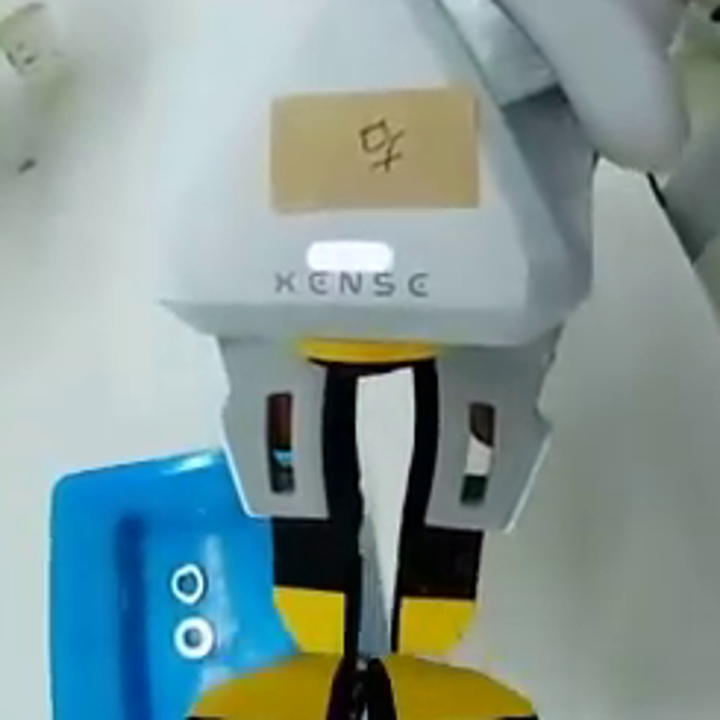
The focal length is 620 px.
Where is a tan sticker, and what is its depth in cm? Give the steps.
Location: (398, 145)
Endpoints: (270, 154), (476, 147)
Size in pixels = sqrt((476 - 270)^2 + (154 - 147)^2) = 206 px
Physical size ≈ 2.5 cm
Distance = focal length * physical size / size in pixels = 620 * 2.5 / 206 = 7.5 cm
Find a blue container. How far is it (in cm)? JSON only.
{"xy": [163, 609], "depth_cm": 28.0}
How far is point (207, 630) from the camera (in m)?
0.270
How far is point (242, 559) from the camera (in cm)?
28.8
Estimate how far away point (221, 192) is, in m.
0.075
